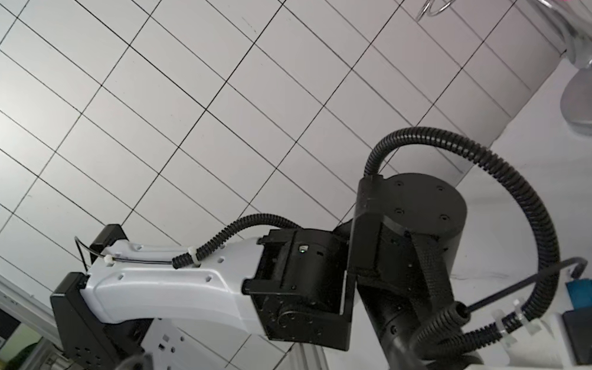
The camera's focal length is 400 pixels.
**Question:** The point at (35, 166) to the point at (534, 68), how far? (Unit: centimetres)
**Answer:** 94.5 cm

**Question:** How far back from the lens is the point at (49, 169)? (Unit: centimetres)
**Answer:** 67.6 cm

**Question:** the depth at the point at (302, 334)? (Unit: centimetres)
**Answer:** 31.0 cm

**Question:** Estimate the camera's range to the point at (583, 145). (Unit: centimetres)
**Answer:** 56.8 cm

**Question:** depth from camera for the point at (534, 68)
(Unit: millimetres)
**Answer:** 784 mm

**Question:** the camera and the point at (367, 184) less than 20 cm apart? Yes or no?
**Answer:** no

